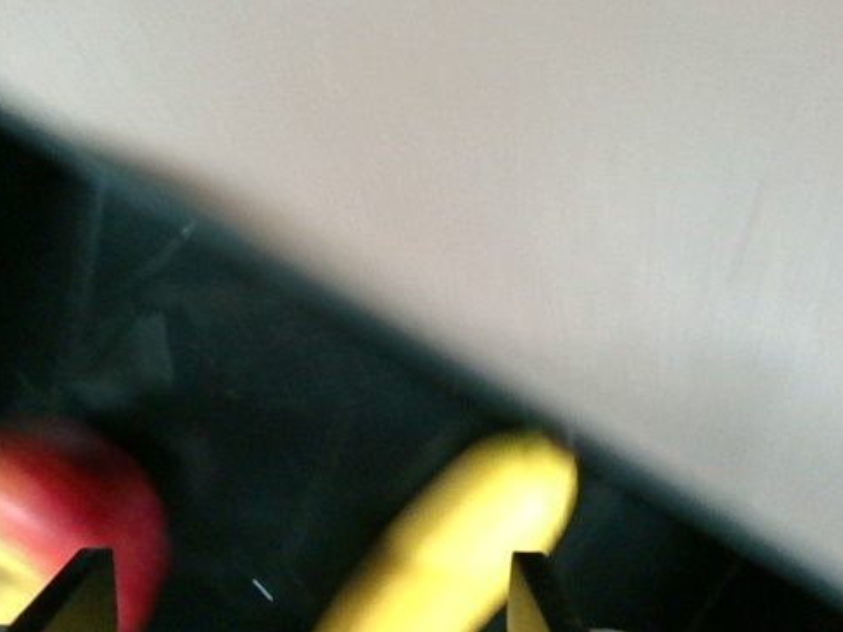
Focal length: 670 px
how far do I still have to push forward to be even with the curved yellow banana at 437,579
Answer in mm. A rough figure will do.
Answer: 32
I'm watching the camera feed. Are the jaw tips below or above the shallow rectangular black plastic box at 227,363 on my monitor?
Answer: below
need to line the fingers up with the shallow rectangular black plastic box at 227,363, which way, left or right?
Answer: left
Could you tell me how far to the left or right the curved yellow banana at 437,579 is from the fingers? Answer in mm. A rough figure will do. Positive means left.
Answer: -35
